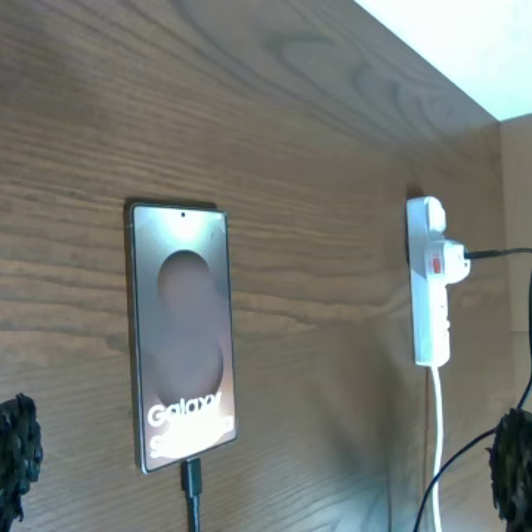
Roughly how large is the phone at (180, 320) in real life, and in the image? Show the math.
Physical span ≈ 16.1 cm
Edges: (175, 205), (188, 458)
Apparent span = sqrt((188 - 175)^2 + (458 - 205)^2) = 253 px
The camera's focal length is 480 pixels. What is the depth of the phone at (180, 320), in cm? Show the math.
Distance from the camera = focal length * physical span / apparent span = 480 * 16.1 / 253 = 30.5 cm
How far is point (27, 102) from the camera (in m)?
0.251
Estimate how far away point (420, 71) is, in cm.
65.2
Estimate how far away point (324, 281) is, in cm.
44.7
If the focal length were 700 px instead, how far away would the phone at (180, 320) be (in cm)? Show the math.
Distance from the camera = focal length * physical span / apparent span = 700 * 16.1 / 253 = 44.5 cm
